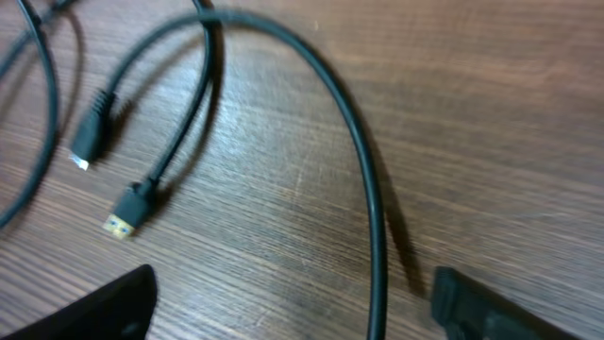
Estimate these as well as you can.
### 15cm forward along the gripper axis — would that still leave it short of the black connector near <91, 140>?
no

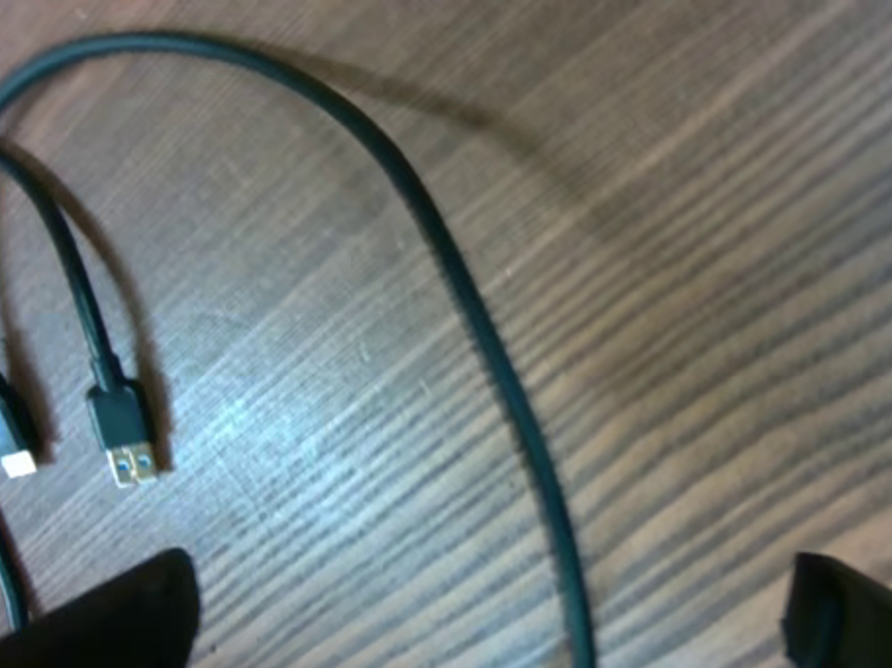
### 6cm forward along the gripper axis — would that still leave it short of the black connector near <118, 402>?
yes

